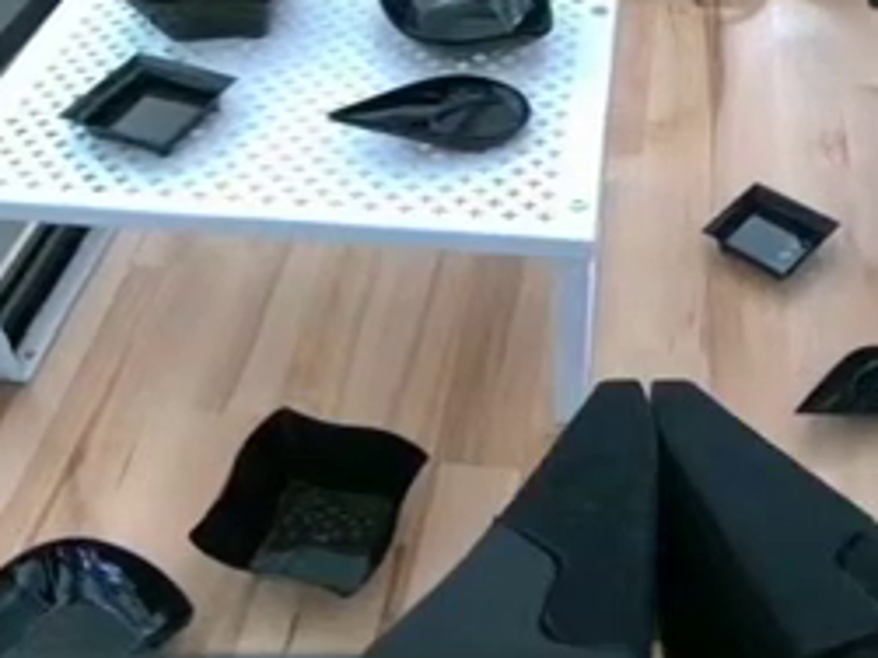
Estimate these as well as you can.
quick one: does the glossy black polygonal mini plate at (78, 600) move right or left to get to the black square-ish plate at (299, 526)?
right
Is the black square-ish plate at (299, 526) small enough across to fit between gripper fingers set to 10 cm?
yep
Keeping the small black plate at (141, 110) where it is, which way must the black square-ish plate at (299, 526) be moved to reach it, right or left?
left
